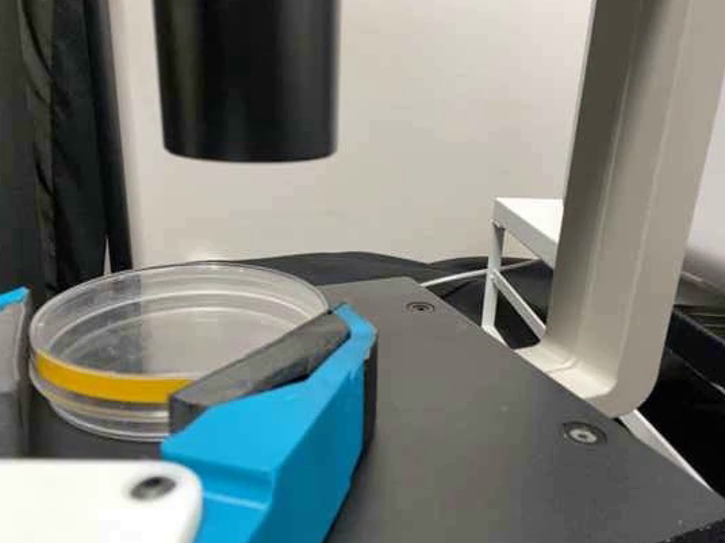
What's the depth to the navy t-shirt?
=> navy t-shirt not visible
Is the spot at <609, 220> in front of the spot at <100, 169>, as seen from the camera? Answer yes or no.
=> yes
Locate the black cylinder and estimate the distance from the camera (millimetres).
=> <246, 54>, 130 mm
